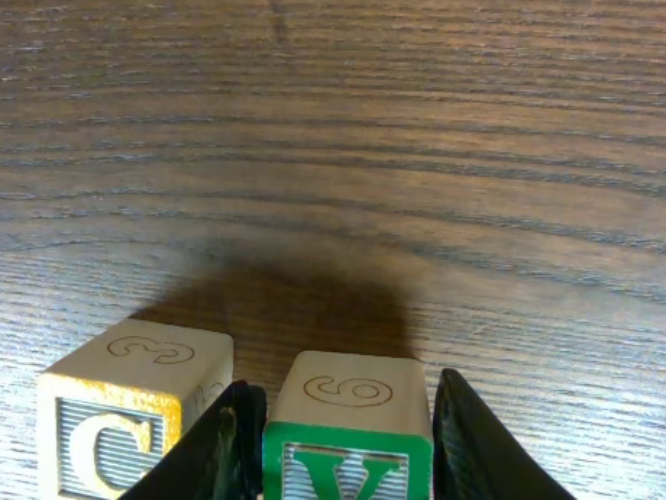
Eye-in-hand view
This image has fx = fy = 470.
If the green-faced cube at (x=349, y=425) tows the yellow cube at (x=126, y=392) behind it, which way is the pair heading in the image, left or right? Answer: right
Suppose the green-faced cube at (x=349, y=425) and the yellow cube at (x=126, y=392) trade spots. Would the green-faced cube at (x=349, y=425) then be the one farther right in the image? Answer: no
